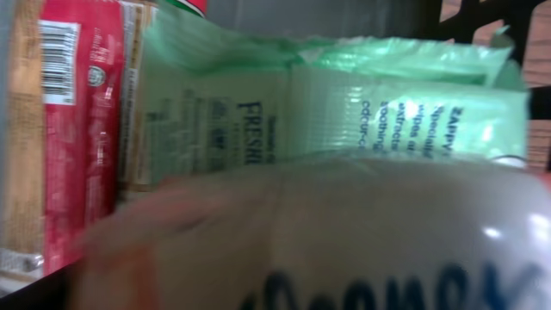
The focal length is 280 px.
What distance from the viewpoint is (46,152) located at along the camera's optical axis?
0.115m

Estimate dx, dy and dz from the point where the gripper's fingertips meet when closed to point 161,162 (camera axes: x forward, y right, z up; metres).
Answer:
(0.023, -0.048, 0.031)

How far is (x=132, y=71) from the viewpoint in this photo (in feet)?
0.374

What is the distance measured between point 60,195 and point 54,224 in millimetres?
13

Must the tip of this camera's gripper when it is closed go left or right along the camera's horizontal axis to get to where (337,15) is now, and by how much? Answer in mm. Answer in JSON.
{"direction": "right", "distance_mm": 33}

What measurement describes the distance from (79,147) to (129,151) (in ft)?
0.060

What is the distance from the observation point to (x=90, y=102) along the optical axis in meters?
0.110

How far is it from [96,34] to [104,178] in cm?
5.7

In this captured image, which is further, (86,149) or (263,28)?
(263,28)

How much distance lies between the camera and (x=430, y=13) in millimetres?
136

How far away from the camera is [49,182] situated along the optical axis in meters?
0.115

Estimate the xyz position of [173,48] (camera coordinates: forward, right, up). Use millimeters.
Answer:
(118, -44, 46)

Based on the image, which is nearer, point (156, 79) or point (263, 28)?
point (156, 79)

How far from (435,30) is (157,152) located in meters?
0.141

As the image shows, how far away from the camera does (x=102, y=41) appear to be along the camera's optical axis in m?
0.110

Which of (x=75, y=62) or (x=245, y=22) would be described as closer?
(x=75, y=62)

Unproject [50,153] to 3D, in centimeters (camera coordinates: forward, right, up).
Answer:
(11.4, -9.3, 0.1)

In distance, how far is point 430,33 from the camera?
0.447 feet

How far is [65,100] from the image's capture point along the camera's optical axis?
110 millimetres

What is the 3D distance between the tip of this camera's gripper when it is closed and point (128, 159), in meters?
0.073

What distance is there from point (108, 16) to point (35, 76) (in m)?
0.042

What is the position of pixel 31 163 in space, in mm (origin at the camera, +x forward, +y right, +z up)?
(120, -106, -3)

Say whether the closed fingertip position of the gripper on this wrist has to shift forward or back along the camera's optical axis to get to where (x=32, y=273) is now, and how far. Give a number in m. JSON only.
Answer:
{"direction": "forward", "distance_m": 0.030}

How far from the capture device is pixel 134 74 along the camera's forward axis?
0.115 m

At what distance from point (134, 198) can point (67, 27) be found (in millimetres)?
73
